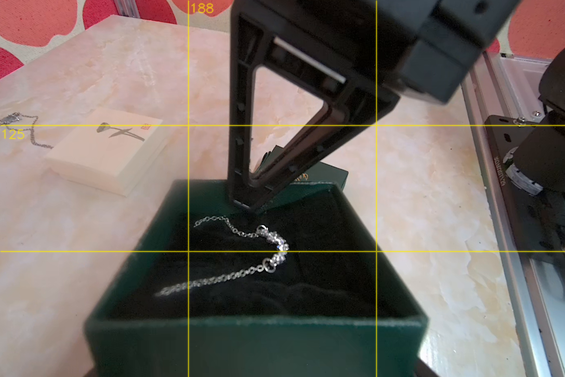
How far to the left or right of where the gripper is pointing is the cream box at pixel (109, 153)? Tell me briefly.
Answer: Maybe 15.8 centimetres left.
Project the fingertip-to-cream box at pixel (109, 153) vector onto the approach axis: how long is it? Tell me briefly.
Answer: Close to 20.6 centimetres.
